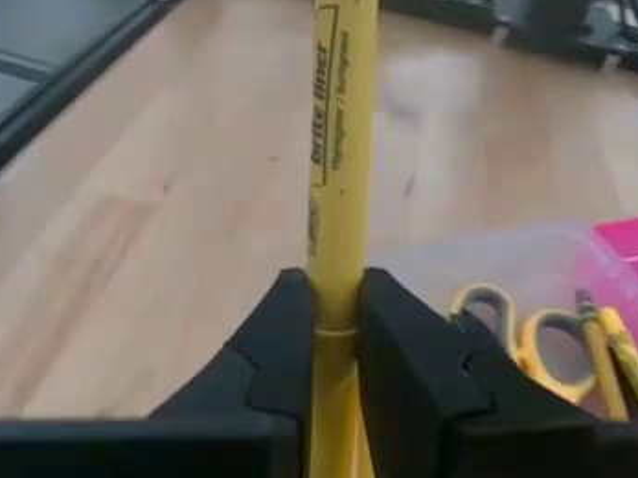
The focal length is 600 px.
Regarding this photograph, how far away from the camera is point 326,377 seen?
3.81 inches

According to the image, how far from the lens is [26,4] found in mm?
2212

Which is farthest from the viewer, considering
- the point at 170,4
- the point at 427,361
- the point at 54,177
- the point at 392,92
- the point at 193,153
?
the point at 170,4

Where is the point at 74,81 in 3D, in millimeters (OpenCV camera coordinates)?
(-169, -108, 396)

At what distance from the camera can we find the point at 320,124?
0.089m

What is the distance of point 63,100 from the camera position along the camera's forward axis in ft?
1.254

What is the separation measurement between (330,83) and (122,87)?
1.191 ft

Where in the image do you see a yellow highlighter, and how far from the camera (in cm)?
(341, 96), 8.7 cm

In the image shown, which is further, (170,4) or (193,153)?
(170,4)

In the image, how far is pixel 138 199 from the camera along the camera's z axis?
0.329m

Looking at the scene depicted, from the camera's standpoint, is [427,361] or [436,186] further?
[436,186]

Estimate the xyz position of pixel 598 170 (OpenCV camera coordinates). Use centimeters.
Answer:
(20.2, -5.1, 44.5)

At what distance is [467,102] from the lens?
48.6cm

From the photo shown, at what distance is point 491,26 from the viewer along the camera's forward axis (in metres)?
0.591

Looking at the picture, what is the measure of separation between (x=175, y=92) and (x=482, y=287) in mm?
249

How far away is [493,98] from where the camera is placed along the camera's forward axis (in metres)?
0.499

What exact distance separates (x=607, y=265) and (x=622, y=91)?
31.8 centimetres

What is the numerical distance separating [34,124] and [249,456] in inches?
14.79
